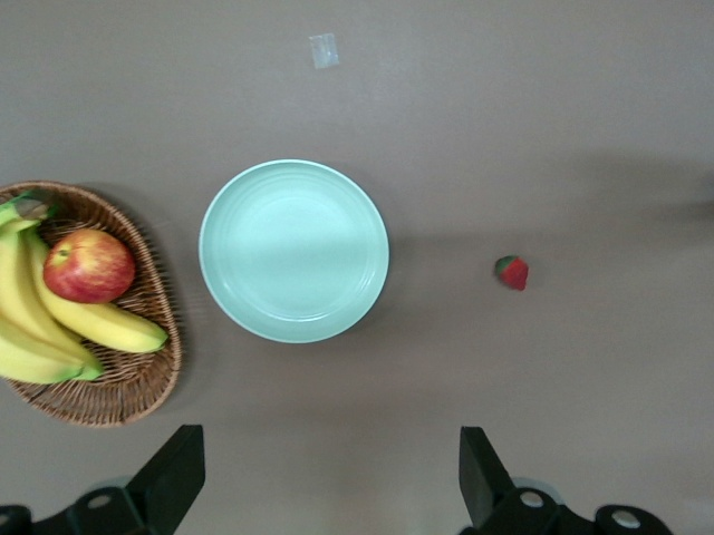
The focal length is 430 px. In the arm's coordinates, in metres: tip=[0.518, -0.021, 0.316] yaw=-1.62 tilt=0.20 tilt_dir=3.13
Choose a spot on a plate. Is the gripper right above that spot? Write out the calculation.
Plate: at (292, 250)
Where the gripper would land: (347, 245)
Gap right in the picture ~ -0.060 m
Gap up in the picture ~ -0.003 m
Picture right, in the arm's axes = (cos(yaw), sin(yaw)) = (cos(-1.62), sin(-1.62)) = (-0.049, -0.999)
Picture up, in the arm's axes = (-sin(yaw), cos(yaw)) = (0.999, -0.049)
Move = gap right * picture right + gap up * picture up = -0.060 * (-0.049, -0.999) + (-0.003) * (0.999, -0.049) = (0.000, 0.060) m
New position = tip + move = (0.518, -0.021) + (0.000, 0.060) = (0.518, 0.039) m
Distance to move = sqrt(0.000**2 + 0.060**2) = 0.060 m
Lined up (within 0.02 m)? 0.060 >= 0.02, so no
